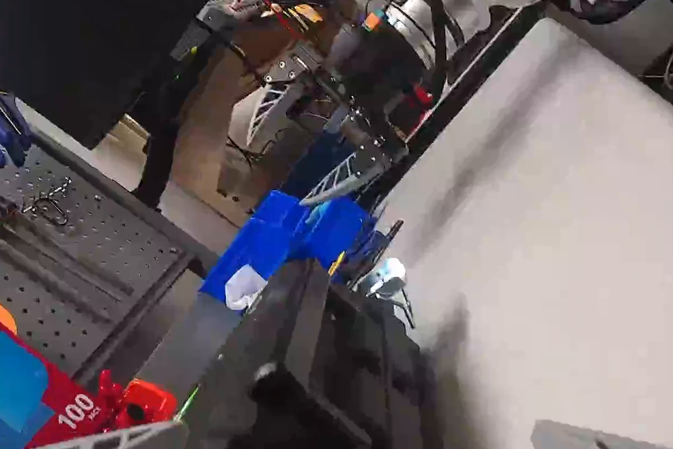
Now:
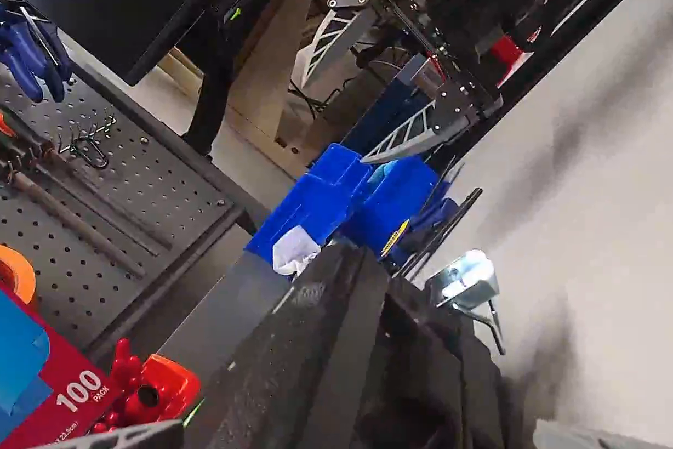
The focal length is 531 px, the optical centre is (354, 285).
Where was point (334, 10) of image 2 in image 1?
[270, 84]
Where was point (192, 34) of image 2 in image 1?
[140, 100]
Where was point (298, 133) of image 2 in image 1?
[237, 183]
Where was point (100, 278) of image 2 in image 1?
[69, 324]
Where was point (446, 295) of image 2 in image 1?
[372, 290]
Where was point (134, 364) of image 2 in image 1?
[117, 390]
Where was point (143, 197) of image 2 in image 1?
[102, 249]
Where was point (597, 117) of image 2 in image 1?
[485, 156]
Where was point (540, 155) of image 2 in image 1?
[445, 189]
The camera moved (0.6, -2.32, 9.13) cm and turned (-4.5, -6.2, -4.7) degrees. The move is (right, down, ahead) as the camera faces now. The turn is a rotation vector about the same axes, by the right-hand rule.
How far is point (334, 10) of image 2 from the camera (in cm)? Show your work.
Same point in image 1: (270, 84)
Lens distortion: too large to triangulate
Depth: about 39.4 cm
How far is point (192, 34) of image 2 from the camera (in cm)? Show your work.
Same point in image 1: (140, 100)
Lens distortion: too large to triangulate
Depth: about 74.2 cm
